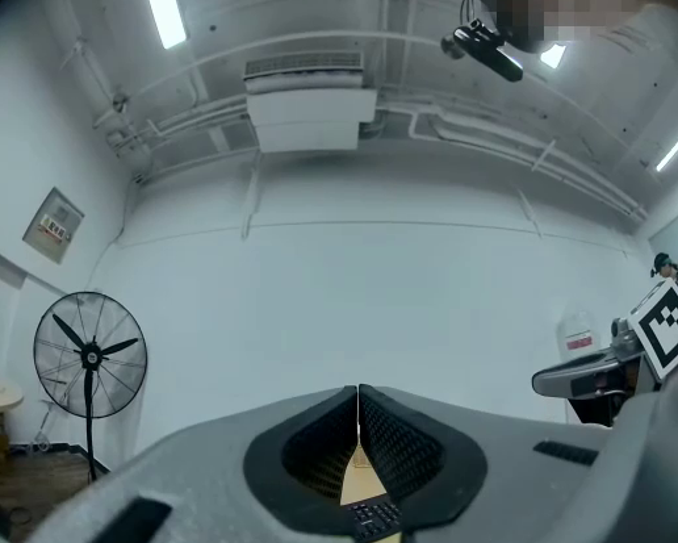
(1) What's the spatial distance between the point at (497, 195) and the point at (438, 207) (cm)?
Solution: The 3D distance between the point at (497, 195) and the point at (438, 207) comes to 81 centimetres.
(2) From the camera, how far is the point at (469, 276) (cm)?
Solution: As far as I can tell, the point at (469, 276) is 119 centimetres from the camera.
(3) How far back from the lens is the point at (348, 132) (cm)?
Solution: The point at (348, 132) has a depth from the camera of 144 centimetres.
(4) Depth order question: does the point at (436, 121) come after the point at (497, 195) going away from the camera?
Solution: No
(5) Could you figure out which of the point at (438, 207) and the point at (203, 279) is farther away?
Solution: Looking at the point at (438, 207) and the point at (203, 279), the one further back is the point at (438, 207).
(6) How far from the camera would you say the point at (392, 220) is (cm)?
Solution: The camera's distance to the point at (392, 220) comes out to 141 centimetres.
